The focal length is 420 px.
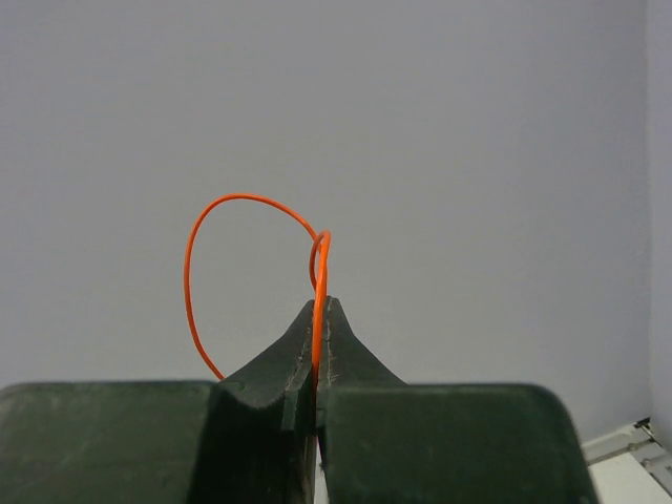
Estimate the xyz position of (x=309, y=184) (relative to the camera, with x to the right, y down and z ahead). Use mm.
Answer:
(-30, -73, 428)

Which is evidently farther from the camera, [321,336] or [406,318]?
[406,318]

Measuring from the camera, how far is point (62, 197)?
399mm

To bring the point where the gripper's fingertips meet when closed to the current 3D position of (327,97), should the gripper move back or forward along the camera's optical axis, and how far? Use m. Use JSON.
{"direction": "forward", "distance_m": 0.238}

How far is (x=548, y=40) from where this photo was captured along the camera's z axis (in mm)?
399

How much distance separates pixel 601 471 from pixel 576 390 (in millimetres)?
148

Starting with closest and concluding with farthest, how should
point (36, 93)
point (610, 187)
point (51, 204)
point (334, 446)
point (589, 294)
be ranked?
point (334, 446) → point (36, 93) → point (51, 204) → point (610, 187) → point (589, 294)

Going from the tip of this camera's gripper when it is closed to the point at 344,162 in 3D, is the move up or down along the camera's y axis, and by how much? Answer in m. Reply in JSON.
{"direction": "up", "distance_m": 0.113}

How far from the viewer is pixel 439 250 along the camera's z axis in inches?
19.10

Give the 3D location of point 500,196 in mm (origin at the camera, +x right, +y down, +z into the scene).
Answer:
(183, -65, 466)

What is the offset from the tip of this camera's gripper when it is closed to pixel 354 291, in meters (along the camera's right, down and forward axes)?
(0.025, 0.024, 0.347)

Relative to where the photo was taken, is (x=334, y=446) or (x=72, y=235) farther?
(x=72, y=235)

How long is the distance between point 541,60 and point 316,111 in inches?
9.02

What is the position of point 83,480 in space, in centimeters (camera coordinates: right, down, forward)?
(-1.8, 1.6, 2.9)

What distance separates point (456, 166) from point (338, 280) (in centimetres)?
18.2

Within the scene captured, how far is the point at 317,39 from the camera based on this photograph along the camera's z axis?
363mm

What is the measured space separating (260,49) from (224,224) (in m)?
0.172

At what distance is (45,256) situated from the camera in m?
0.423

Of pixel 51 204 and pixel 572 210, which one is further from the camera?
pixel 572 210

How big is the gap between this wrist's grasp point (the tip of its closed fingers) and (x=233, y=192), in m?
0.300

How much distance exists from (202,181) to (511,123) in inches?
12.71

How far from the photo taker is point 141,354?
49.7cm

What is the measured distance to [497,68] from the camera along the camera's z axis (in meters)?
0.404

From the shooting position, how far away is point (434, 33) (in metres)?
0.375

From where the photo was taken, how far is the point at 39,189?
0.392m

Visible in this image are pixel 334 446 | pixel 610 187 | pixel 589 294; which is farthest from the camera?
pixel 589 294

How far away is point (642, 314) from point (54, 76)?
2.441 ft
